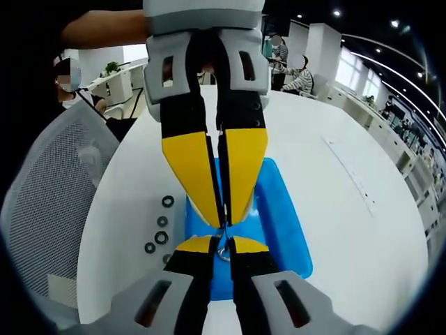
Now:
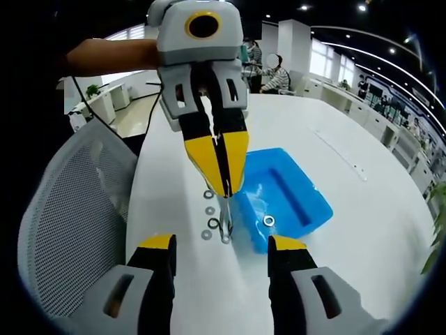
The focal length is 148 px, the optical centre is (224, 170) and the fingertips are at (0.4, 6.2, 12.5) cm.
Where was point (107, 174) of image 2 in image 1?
[86, 162]
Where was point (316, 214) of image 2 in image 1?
[294, 266]
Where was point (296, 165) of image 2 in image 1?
[285, 188]
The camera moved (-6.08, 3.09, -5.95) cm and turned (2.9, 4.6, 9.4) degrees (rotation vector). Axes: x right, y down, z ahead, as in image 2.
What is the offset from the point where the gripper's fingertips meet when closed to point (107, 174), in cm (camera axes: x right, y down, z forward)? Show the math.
In image 1: (86, 162)
Lens distortion: too large to triangulate
Estimated depth ≈ 23.2 cm
Right of the camera ≈ -23.8 cm
Down from the camera ≈ 0.7 cm
From the fingertips = (right, down, depth) − fingertips = (-23.8, 0.7, 23.2) − (0.4, 6.2, 12.5) = (-24.2, -5.5, 10.7) cm
Is that point where the fingertips would close? no
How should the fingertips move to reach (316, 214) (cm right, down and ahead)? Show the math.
In image 1: (294, 266)
Lens distortion: too large to triangulate
Estimated depth ≈ 19.4 cm
Right of the camera ≈ 14.7 cm
Down from the camera ≈ 7.0 cm
From the fingertips = (right, down, depth) − fingertips = (14.7, 7.0, 19.4) − (0.4, 6.2, 12.5) = (14.3, 0.8, 6.9) cm
Is that point where the fingertips would close? no
